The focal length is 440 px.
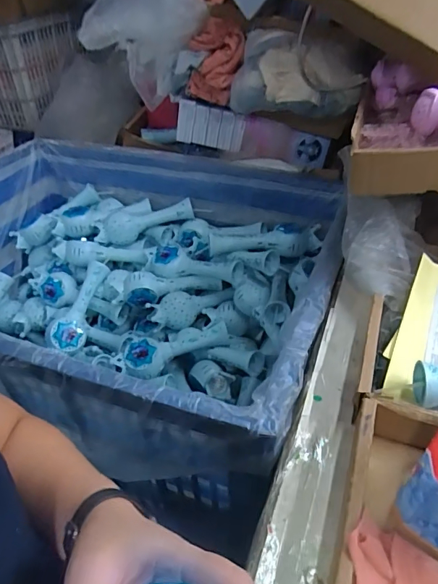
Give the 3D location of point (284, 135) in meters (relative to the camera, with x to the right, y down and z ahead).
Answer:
(0.140, -0.329, 0.973)

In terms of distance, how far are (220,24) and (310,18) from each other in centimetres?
20.1

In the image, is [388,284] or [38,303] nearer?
[388,284]

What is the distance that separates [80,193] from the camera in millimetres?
1077

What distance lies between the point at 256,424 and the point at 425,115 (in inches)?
17.57

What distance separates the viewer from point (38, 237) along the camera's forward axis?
3.510 ft

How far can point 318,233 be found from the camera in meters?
0.93

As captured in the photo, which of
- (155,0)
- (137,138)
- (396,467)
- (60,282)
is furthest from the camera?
(137,138)

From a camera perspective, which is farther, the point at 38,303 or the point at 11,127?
the point at 11,127

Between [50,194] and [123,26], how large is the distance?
0.43m

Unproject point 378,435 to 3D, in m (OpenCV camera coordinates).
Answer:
(0.169, 0.153, 0.458)

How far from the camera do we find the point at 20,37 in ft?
5.92

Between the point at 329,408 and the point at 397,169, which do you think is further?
the point at 397,169

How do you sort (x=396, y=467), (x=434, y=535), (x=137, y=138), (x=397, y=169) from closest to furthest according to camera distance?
(x=434, y=535)
(x=396, y=467)
(x=397, y=169)
(x=137, y=138)

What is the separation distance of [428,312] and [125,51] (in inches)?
33.02

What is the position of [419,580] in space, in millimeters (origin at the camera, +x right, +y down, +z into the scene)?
(161, 233, 339)

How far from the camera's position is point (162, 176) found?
1026mm

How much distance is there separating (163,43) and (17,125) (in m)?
1.31

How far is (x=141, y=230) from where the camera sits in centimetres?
103.1

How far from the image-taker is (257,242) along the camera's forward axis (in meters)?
0.91

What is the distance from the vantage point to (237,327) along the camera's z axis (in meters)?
0.90

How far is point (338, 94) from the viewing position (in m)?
0.85

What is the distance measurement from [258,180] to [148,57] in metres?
0.35
